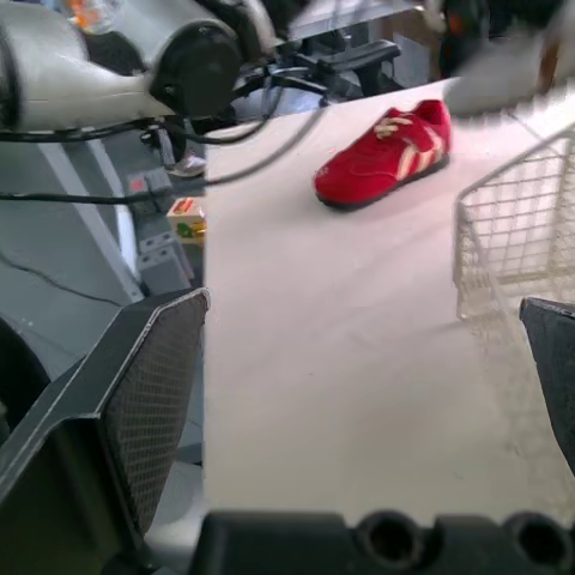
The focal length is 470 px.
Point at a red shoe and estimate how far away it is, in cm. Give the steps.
Pixel: (405, 146)
Edges: (370, 130), (398, 186)
Span in pixels = sqrt((398 - 370)^2 + (186 - 130)^2) = 63 px
Real span ≈ 6.8 cm
Distance = focal length * real span / span in pixels = 470 * 6.8 / 63 = 50.7 cm
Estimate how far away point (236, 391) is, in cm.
34.7
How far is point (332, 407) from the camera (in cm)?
32.3
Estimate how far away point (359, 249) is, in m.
0.438
